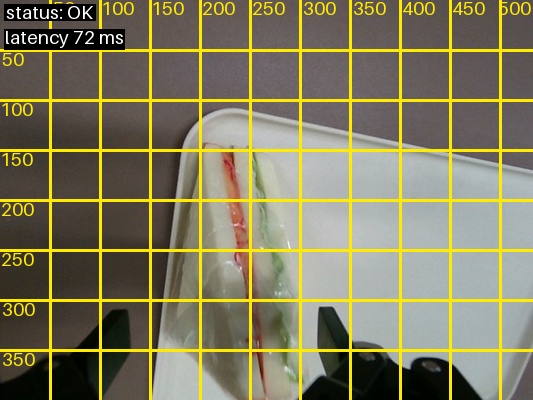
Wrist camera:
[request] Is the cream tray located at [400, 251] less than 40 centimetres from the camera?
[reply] Yes.
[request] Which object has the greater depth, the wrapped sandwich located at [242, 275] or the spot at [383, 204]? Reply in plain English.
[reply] The spot at [383, 204] is further away.
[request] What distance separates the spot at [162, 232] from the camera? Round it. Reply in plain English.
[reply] Looks like 23 centimetres.
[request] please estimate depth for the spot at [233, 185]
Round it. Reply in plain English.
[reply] Roughly 20 centimetres from the viewpoint.
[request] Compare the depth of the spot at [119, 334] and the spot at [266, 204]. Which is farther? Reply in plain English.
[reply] The spot at [266, 204].
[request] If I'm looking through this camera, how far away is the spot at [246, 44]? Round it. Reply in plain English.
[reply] Its depth is about 21 centimetres.
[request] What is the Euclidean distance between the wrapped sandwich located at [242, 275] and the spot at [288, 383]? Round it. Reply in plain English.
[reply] Just about 6 centimetres.
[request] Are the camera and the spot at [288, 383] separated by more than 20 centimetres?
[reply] No.
